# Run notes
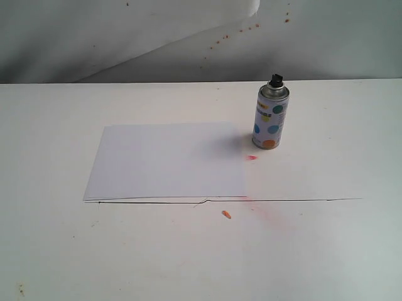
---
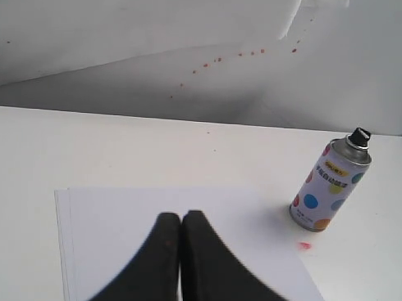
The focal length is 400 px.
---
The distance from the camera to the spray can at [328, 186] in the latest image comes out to 57.3 centimetres.
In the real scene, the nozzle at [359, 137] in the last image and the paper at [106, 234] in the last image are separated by 35.7 centimetres, point to point.
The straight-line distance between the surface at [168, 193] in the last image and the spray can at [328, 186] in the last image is 22.4 centimetres.
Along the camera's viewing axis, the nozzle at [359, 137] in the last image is 55.8 centimetres out.
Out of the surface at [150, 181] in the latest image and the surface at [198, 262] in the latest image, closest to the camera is the surface at [198, 262] in the latest image.
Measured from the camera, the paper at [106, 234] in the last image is 49.7 centimetres away.
